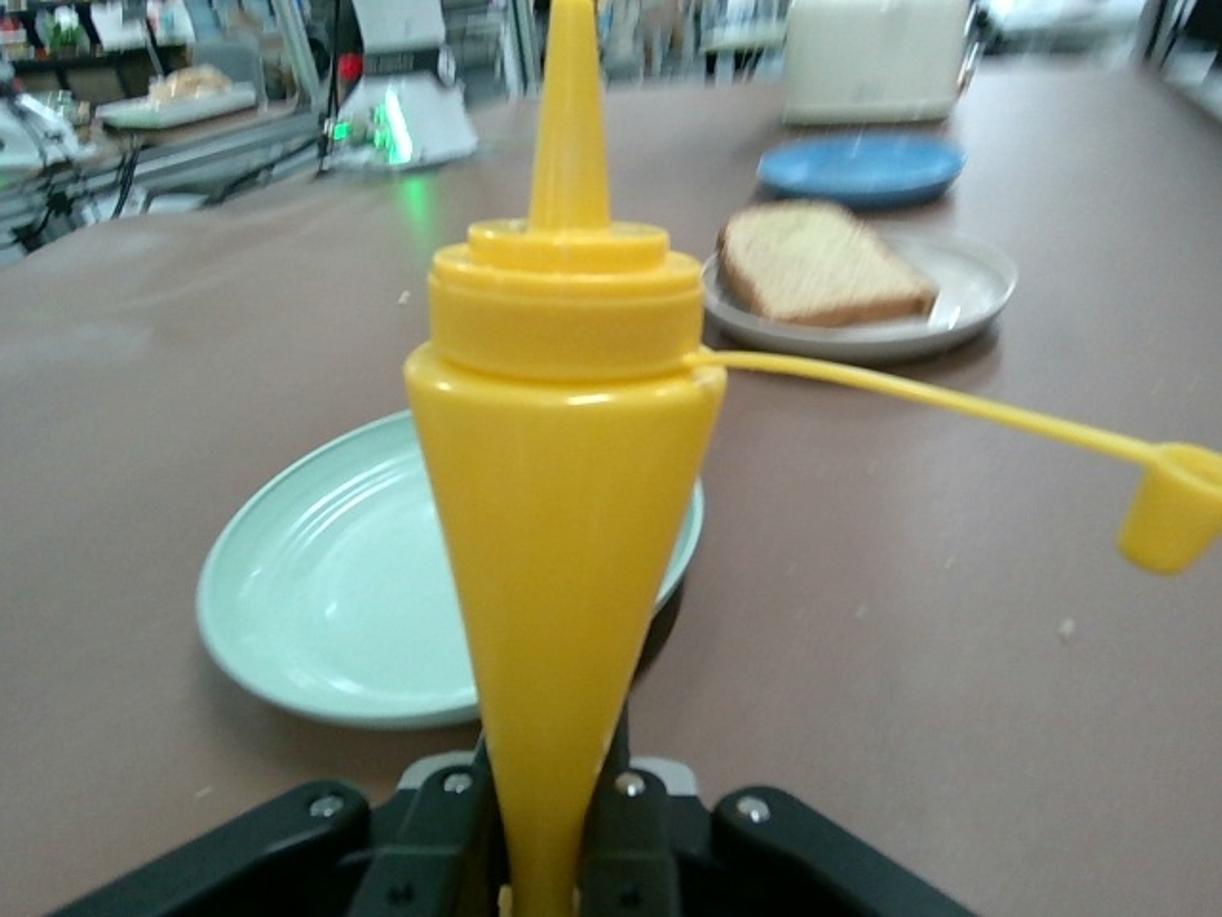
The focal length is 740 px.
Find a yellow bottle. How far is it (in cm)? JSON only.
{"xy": [566, 419], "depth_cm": 8.2}
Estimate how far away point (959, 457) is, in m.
0.348
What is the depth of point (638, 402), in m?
0.085
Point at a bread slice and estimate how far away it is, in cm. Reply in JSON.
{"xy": [804, 262], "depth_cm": 49.5}
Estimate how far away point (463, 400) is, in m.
0.082
